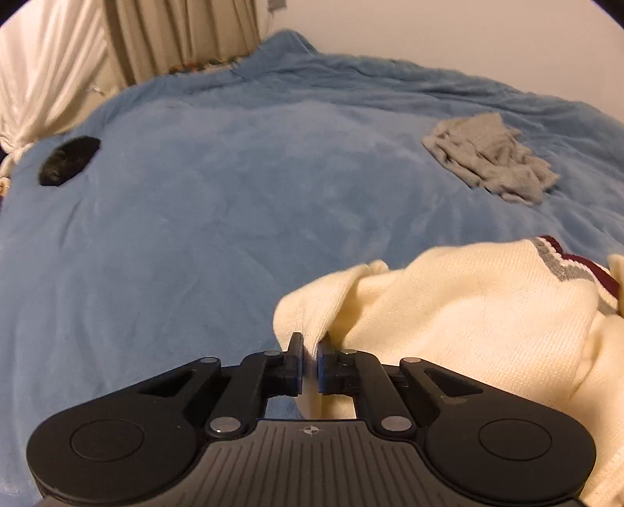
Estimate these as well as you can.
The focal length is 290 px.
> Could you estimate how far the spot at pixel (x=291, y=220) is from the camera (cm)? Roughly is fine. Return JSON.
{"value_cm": 26}
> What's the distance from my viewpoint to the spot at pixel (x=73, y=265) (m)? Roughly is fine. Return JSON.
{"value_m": 0.29}
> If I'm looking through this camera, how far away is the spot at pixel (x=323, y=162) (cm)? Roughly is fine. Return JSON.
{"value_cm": 30}
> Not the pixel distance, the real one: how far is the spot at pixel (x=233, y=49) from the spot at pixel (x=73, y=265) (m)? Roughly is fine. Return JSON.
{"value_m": 1.67}
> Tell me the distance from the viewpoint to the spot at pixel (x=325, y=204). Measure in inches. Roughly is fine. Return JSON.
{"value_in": 10}
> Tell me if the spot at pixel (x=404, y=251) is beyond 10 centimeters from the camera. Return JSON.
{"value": true}
